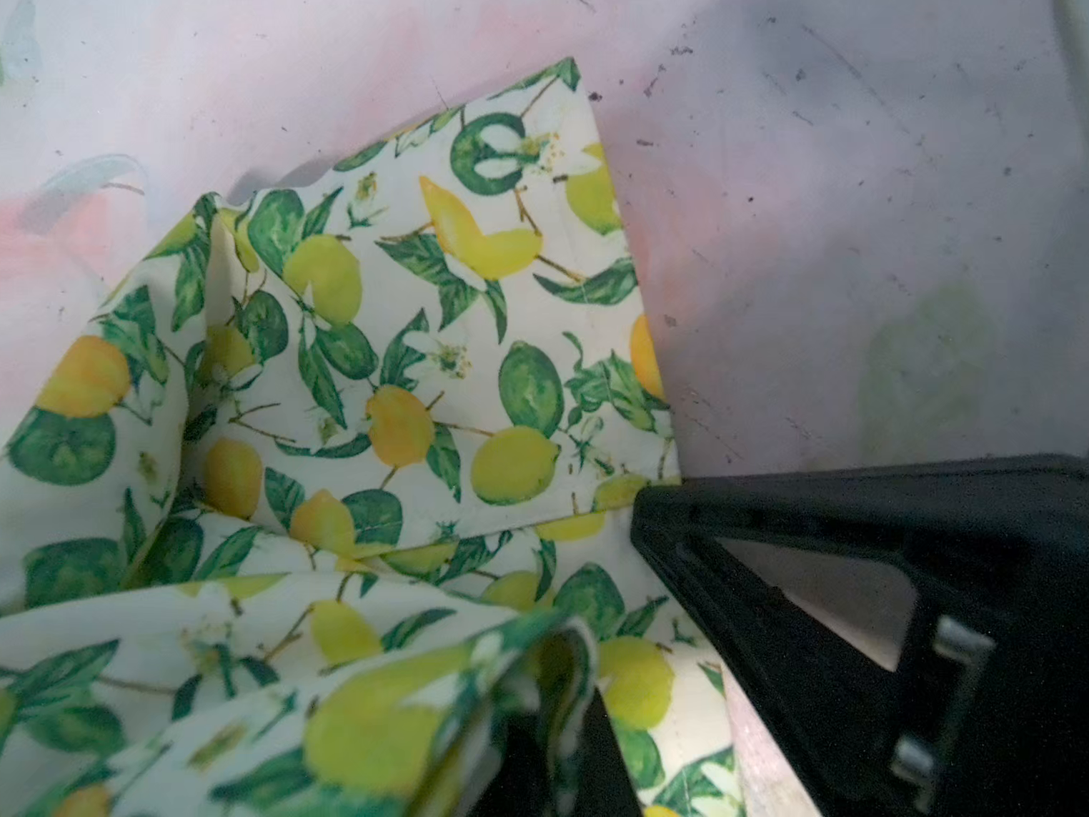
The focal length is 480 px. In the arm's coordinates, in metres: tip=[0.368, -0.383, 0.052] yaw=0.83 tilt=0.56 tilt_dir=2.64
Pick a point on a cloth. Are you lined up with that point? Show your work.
Cloth: pixel (284, 568)
Spot straight below the gripper: (571, 632)
Offset right in the image ≈ -0.074 m
Offset up in the image ≈ 0.019 m
Image right, in the arm's axes = (cos(yaw), sin(yaw)) = (cos(0.83), sin(0.83)) = (0.675, 0.738)
Image up, in the arm's axes = (-sin(yaw), cos(yaw)) = (-0.738, 0.675)
Move = offset right * image right + offset up * image up = -0.074 * (0.675, 0.738) + 0.019 * (-0.738, 0.675) = (-0.064, -0.042) m
Goal = tip + move = (0.368, -0.383) + (-0.064, -0.042) = (0.304, -0.425) m
Distance to move = sqrt((-0.064)^2 + (-0.042)^2) = 0.077 m
Lined up (within 0.02 m)? 0.077 >= 0.02, so no
